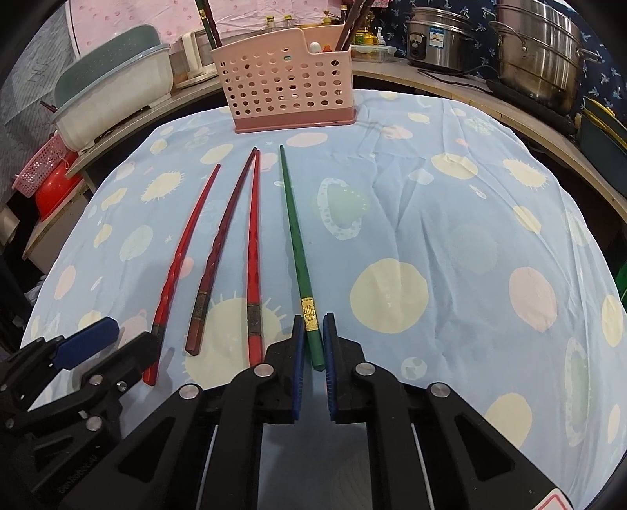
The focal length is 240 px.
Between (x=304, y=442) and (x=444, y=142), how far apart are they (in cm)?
31.7

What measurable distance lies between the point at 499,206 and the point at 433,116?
216 mm

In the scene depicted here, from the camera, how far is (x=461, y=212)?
165mm

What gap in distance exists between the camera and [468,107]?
31.1 centimetres

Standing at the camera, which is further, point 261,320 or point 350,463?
point 261,320

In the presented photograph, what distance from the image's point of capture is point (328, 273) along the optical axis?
0.150 metres

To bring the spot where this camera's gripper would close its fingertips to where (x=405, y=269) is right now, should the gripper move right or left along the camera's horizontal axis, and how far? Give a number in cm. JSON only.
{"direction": "right", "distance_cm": 5.5}

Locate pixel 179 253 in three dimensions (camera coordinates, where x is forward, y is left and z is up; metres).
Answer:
(0.173, 0.109, 0.008)

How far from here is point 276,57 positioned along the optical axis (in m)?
0.220

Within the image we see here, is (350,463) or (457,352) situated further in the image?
(457,352)

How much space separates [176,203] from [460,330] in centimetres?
27.2

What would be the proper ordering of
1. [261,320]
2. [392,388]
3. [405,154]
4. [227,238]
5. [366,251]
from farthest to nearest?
[405,154] > [227,238] > [366,251] > [261,320] > [392,388]

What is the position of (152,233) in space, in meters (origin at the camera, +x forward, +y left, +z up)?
(0.199, 0.160, 0.030)

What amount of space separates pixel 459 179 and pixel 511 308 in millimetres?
131

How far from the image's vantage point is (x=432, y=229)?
159mm

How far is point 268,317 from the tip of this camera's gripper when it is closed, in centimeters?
2.9

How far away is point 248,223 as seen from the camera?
0.610 feet

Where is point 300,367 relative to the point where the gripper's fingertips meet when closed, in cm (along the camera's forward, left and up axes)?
(-4.4, 0.7, -0.2)

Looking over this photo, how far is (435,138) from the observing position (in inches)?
9.67

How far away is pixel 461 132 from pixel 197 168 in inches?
14.04

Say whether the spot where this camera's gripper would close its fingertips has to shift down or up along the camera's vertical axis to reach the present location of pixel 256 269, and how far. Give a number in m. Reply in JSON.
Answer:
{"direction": "up", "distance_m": 0.033}

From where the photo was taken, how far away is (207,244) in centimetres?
17.8

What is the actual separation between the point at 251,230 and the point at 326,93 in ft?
0.740

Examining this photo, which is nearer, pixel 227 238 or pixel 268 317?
pixel 268 317

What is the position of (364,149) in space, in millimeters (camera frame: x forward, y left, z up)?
(238, -53, 123)

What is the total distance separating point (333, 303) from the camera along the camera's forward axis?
137 millimetres

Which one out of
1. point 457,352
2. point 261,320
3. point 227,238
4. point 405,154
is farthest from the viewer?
point 405,154
